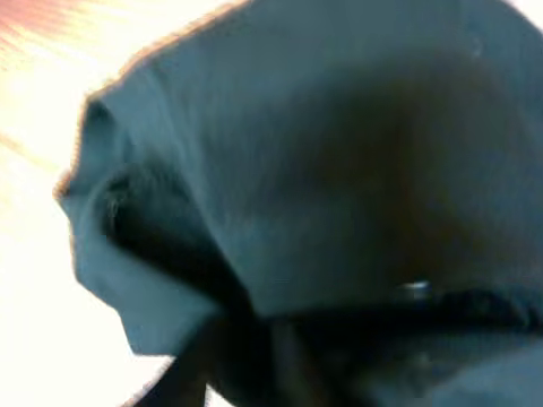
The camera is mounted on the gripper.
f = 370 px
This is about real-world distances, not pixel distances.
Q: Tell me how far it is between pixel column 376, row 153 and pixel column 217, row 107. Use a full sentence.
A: The estimated distance from pixel column 217, row 107 to pixel column 376, row 153 is 0.079 meters.
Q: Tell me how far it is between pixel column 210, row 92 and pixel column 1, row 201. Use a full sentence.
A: The estimated distance from pixel column 1, row 201 to pixel column 210, row 92 is 0.189 meters.
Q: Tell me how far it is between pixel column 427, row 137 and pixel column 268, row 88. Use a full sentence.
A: The estimated distance from pixel column 268, row 88 to pixel column 427, row 137 is 0.076 meters.
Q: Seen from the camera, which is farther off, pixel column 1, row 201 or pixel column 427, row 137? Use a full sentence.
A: Ranking pixel column 1, row 201 and pixel column 427, row 137 by depth, the farther comes out as pixel column 1, row 201.
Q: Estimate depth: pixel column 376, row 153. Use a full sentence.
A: Pixel column 376, row 153 is at a depth of 0.171 meters.
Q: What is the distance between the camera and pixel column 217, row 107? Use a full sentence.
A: The distance from the camera to pixel column 217, row 107 is 0.181 meters.
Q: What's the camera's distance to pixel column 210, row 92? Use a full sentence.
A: Along the camera's viewing axis, pixel column 210, row 92 is 0.183 meters out.
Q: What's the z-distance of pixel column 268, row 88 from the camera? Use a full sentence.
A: The estimated depth of pixel column 268, row 88 from the camera is 0.179 meters.
